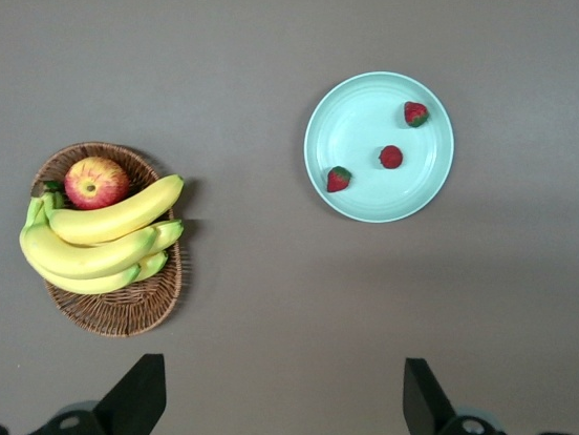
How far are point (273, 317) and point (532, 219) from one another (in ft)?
1.320

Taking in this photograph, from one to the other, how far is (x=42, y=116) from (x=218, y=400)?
0.498 m

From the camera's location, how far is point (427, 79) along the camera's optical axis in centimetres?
54.4

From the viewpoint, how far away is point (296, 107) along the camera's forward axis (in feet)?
1.854

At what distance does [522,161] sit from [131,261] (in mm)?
540

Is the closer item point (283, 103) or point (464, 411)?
point (283, 103)

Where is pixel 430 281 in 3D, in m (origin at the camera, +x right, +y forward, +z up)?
(0.207, 0.584, -0.093)

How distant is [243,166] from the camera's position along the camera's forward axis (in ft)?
1.914

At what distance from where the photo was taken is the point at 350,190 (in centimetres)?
56.8

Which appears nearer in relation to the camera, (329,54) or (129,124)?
(329,54)

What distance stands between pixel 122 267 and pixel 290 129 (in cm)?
28.5

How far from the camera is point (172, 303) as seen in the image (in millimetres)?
585

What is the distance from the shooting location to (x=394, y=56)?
1.784ft

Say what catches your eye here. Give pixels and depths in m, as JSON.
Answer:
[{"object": "red-yellow apple", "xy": [95, 182], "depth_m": 0.528}, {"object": "pale mint-green plate", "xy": [358, 129], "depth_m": 0.556}, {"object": "brown wicker basket", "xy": [120, 311], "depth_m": 0.616}]

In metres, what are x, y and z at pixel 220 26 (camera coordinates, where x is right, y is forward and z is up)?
(-0.092, 0.558, 0.257)

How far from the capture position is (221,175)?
58.8 centimetres

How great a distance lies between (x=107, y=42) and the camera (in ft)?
1.882
